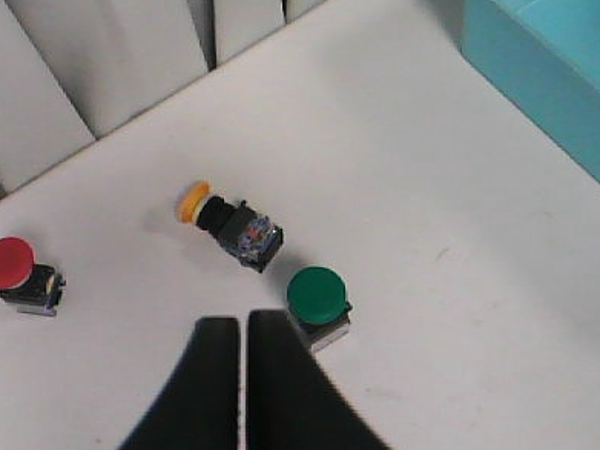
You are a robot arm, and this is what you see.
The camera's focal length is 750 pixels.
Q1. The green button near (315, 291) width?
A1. 3.8 centimetres

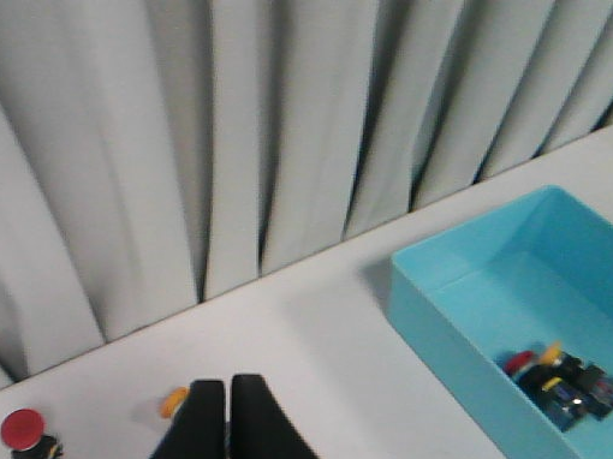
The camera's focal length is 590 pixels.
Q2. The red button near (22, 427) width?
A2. 3.7 centimetres

